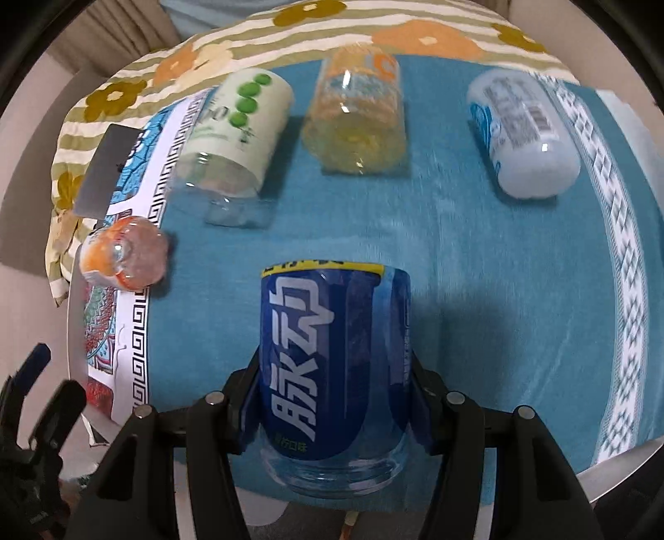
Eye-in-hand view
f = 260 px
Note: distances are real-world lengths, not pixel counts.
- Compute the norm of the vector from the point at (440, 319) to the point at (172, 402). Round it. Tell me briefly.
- Looks like 0.21 m.
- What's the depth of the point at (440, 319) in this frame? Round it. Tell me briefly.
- The camera is 0.14 m from the point at (440, 319).
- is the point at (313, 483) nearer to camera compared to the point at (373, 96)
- yes
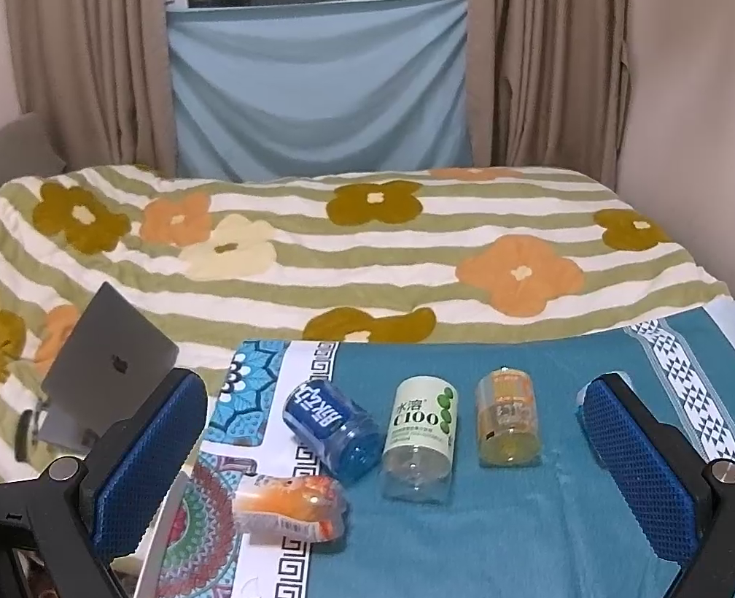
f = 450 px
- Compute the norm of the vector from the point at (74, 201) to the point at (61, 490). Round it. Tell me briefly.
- Looks like 1.33 m.
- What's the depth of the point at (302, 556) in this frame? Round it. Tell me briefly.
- The camera is 0.34 m from the point at (302, 556).
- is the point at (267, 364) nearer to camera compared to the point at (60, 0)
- yes
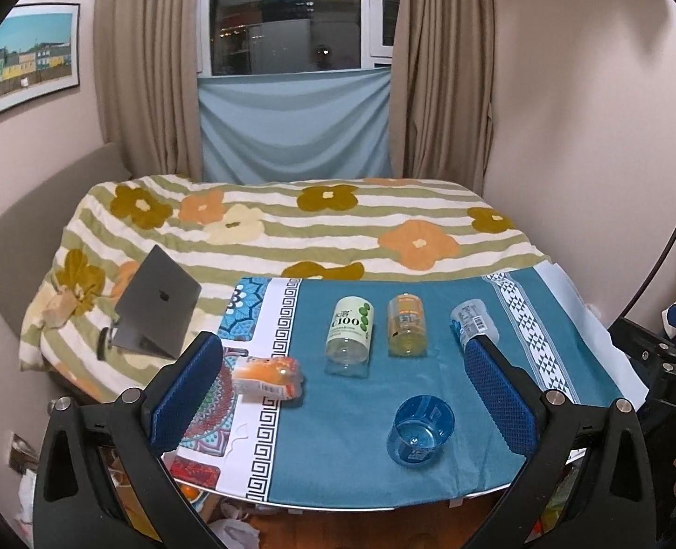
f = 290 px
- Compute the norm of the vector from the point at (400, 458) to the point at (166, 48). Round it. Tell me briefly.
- Looks like 1.73 m.
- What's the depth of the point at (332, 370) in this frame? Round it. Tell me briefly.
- The camera is 0.40 m from the point at (332, 370).
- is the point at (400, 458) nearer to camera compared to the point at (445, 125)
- yes
